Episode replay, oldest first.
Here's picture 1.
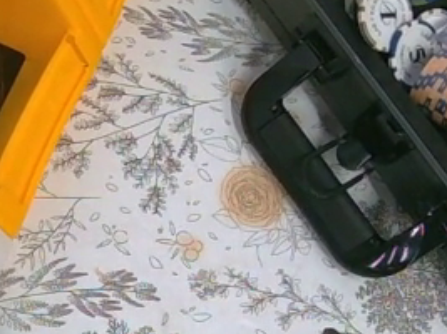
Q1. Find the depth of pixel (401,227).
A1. I'd say 45.7 cm.

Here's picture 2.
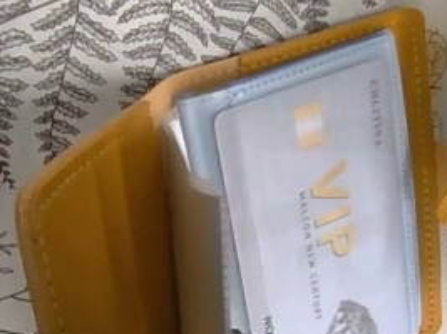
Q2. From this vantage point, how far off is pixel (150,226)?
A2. 14.3 cm, roughly.

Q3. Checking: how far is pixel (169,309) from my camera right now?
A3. I'd estimate 15.0 cm.

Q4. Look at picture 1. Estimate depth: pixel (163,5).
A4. Pixel (163,5) sits about 46.1 cm away.

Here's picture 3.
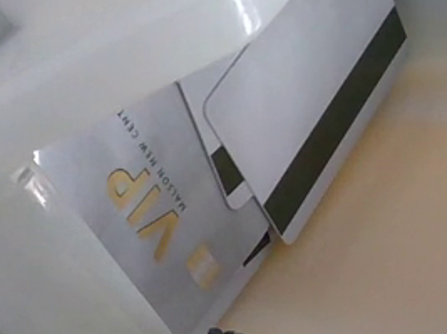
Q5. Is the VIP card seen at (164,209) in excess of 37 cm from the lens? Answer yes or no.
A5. no

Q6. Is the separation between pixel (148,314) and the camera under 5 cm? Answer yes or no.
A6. no

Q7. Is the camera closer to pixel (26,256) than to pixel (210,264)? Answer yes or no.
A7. yes

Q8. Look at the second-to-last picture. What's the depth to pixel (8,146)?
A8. Roughly 16.5 cm.

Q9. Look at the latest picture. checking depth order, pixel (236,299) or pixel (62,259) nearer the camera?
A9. That would be pixel (62,259).

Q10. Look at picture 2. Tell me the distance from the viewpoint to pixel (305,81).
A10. 18.6 cm from the camera.

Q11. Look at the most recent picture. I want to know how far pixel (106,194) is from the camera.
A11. Roughly 16.3 cm.

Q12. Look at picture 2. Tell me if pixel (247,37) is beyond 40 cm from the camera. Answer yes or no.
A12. no

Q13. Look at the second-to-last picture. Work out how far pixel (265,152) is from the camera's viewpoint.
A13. Somewhere near 18.3 cm.

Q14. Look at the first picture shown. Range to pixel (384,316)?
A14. Close to 43.1 cm.

